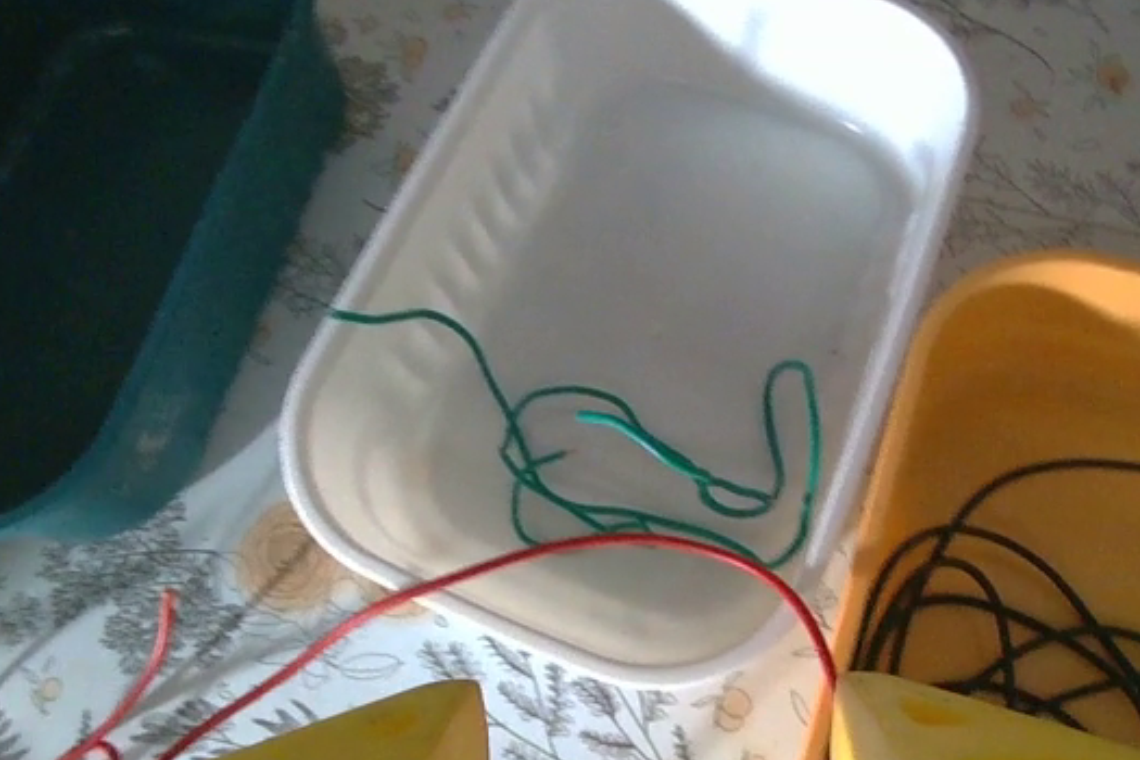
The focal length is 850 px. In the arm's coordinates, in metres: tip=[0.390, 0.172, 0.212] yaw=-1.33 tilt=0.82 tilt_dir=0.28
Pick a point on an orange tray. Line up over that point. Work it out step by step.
Orange tray: pixel (1080, 370)
Where the gripper would land: (682, 732)
Offset right in the picture: about 0.142 m
Offset up in the picture: about 0.114 m
Picture right, in the arm's axes = (cos(yaw), sin(yaw)) = (cos(-1.33), sin(-1.33)) = (0.238, -0.971)
Picture up, in the arm's axes = (-sin(yaw), cos(yaw)) = (0.971, 0.238)
Move = offset right * picture right + offset up * picture up = 0.142 * (0.238, -0.971) + 0.114 * (0.971, 0.238) = (0.144, -0.111) m
New position = tip + move = (0.390, 0.172) + (0.144, -0.111) = (0.534, 0.061) m
Distance to move = sqrt(0.144^2 + (-0.111)^2) = 0.182 m
Lined up before moving (within 0.02 m)? 0.182 >= 0.02, so no
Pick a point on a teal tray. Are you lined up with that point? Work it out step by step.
Teal tray: pixel (207, 320)
Where the gripper would land: (682, 732)
Offset right in the picture: about -0.154 m
Offset up in the picture: about 0.129 m
Picture right, in the arm's axes = (cos(yaw), sin(yaw)) = (cos(-1.33), sin(-1.33)) = (0.238, -0.971)
Picture up, in the arm's axes = (-sin(yaw), cos(yaw)) = (0.971, 0.238)
Move = offset right * picture right + offset up * picture up = -0.154 * (0.238, -0.971) + 0.129 * (0.971, 0.238) = (0.089, 0.180) m
New position = tip + move = (0.390, 0.172) + (0.089, 0.180) = (0.479, 0.352) m
Distance to move = sqrt(0.089^2 + 0.180^2) = 0.201 m
Lined up (within 0.02 m)? 0.201 >= 0.02, so no
